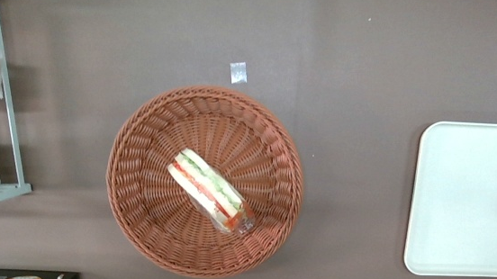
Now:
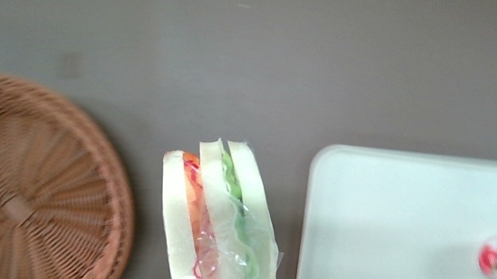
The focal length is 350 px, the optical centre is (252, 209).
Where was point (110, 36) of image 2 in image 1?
[269, 49]
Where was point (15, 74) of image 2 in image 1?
[199, 82]
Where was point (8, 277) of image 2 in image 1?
[197, 236]
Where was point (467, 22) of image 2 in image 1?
out of view
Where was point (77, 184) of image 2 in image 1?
[249, 162]
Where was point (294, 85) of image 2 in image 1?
[406, 77]
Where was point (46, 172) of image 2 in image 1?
[226, 155]
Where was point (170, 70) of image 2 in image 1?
[315, 72]
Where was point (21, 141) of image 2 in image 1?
[207, 133]
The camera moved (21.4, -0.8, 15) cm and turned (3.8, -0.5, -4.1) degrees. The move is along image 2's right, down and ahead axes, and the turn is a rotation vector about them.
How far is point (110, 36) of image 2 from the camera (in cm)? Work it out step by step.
In image 1: (269, 49)
Lens distortion: small
With the camera's turn undone = (269, 49) rotated by (-3.8, 0.5, 4.1) degrees = (282, 78)
Disparity in x = 282 - 110 = 172 px
Pixels from centre = 282 - 252 = 30 px
Depth = (focal length * move right - pixels from centre * move ahead) / disparity = (350 * 21.4 - 30 * 15) / 172 = (7490 - 450) / 172 = 7040 / 172 = 40.9 cm
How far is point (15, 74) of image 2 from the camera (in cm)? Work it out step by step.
In image 1: (199, 82)
Lens distortion: small
With the camera's turn undone = (199, 82) rotated by (-3.8, 0.5, 4.1) degrees = (211, 105)
Disparity in x = 211 - 15 = 196 px
Pixels from centre = 211 - 252 = -41 px
Depth = (focal length * move right - pixels from centre * move ahead) / disparity = (350 * 21.4 - (-41) * 15) / 196 = (7490 - (-615)) / 196 = 8105 / 196 = 41.4 cm
